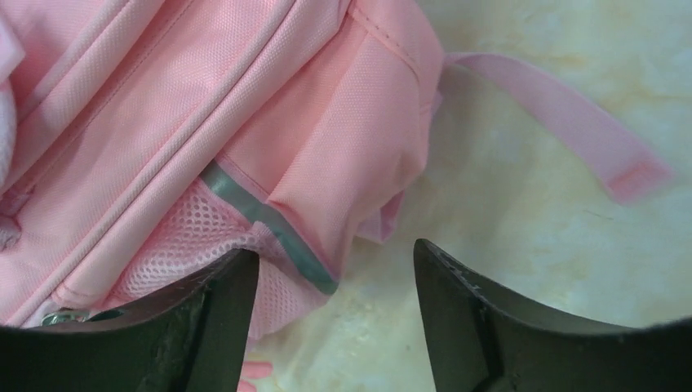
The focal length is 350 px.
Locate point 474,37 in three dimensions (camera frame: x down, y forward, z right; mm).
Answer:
(-89, 193, 70)

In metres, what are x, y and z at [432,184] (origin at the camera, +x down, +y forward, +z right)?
(-0.008, 0.197, 0.048)

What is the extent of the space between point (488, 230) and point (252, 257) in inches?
4.80

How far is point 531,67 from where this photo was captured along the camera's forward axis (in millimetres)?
182

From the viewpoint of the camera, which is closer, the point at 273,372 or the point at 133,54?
the point at 133,54

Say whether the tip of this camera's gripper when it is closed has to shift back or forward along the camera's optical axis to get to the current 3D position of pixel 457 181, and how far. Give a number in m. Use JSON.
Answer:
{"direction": "forward", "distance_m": 0.043}

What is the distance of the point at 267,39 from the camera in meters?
0.114

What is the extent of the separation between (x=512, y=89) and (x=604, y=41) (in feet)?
0.150

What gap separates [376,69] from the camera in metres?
0.128

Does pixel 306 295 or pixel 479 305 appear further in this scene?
pixel 306 295

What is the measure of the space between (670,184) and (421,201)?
0.113m

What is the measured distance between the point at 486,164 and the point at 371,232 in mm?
71

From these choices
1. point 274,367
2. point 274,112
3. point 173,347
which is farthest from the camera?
point 274,367

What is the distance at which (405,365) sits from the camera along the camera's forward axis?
0.197m

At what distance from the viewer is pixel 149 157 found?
4.70 inches

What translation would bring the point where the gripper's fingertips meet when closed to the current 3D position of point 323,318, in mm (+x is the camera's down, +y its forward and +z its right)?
(53, 67, -10)

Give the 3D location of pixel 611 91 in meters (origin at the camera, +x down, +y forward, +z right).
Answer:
(-0.052, 0.169, 0.129)

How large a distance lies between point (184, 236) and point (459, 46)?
17.1 cm

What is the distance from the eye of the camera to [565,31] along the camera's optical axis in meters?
0.177

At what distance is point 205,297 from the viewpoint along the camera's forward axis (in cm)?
9.1

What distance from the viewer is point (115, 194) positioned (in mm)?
120

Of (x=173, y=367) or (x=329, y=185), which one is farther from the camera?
(x=329, y=185)

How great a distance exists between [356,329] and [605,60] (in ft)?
0.632

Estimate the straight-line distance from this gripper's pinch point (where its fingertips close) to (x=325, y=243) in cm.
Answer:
1.3

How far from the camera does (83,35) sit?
4.21 inches

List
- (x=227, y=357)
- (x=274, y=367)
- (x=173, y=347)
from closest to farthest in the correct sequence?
1. (x=173, y=347)
2. (x=227, y=357)
3. (x=274, y=367)

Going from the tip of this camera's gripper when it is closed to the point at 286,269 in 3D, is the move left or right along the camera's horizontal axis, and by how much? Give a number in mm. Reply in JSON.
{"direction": "left", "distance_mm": 20}
